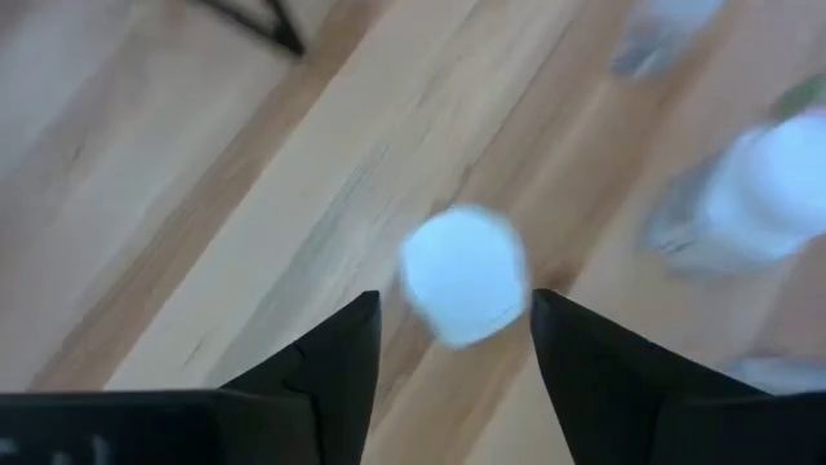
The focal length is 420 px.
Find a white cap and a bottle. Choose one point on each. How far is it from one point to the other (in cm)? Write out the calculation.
White cap: at (466, 279), depth ≈ 13.8 cm
Bottle: at (738, 215), depth ≈ 15.3 cm
Gap in the image plane ≈ 10.5 cm
Depth gap = 15.3 − 13.8 = 1.5 cm
Straight-line distance = √(gap in the image plane² + depth gap²) = √(10.5² + 1.5²) = 10.6 cm
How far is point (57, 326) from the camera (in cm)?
23.1
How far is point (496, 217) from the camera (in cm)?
22.8
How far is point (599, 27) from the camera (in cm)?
24.4
